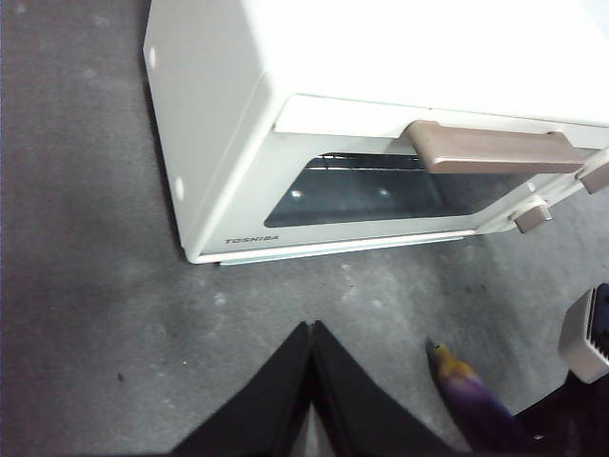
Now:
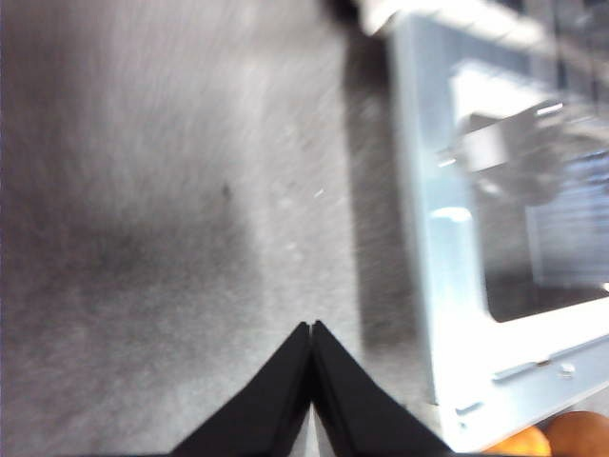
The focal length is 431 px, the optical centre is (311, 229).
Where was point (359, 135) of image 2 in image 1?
[211, 319]
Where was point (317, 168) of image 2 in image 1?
[182, 348]
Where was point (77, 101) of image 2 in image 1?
[33, 351]
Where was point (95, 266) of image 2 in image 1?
[45, 436]
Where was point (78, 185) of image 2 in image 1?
[35, 394]
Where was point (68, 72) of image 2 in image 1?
[29, 338]
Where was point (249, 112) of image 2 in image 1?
[133, 328]
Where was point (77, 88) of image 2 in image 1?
[33, 344]
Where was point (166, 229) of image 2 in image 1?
[84, 408]
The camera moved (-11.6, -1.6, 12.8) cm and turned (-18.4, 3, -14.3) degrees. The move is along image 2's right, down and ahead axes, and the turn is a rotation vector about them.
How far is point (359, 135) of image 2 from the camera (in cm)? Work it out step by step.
Match in image 1: (211, 319)
Lens distortion: small
Corrected for the turn = (211, 319) rotated by (18.4, -3, 14.3) degrees = (186, 150)
Disparity in x = 186 − 359 = -173 px
Pixels from centre = 186 − 311 = -125 px
Depth = (focal length × move right − pixels from centre × move ahead) ÷ disparity = (431 × (-11.6) − (-125) × 12.8) ÷ (-173) = (-4999.6 − (-1600)) ÷ (-173) = -3399.6 ÷ (-173) = 19.7 cm
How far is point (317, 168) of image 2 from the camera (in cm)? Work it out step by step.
Match in image 1: (182, 348)
Lens distortion: small
Corrected for the turn = (182, 348) rotated by (18.4, -3, 14.3) degrees = (152, 171)
Disparity in x = 152 − 317 = -165 px
Pixels from centre = 152 − 311 = -159 px
Depth = (focal length × move right − pixels from centre × move ahead) ÷ disparity = (431 × (-11.6) − (-159) × 12.8) ÷ (-165) = (-4999.6 − (-2035.2)) ÷ (-165) = -2964.4 ÷ (-165) = 18.0 cm
